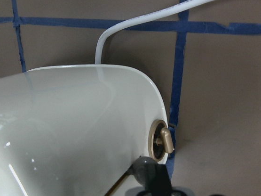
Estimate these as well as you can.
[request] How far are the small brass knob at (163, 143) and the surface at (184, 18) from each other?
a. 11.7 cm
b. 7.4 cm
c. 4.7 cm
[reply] a.
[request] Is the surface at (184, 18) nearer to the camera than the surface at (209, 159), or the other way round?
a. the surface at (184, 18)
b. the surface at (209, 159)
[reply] a.
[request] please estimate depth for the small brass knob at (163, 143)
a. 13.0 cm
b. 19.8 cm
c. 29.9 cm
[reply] b.
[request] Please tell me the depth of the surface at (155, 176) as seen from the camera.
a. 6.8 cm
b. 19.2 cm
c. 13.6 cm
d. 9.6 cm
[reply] c.
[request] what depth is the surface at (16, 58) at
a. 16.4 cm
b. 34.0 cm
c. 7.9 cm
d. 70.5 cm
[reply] b.
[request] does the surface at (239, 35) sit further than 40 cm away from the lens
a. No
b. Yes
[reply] a.
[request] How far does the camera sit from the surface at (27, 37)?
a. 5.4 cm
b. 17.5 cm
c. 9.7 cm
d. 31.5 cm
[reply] d.
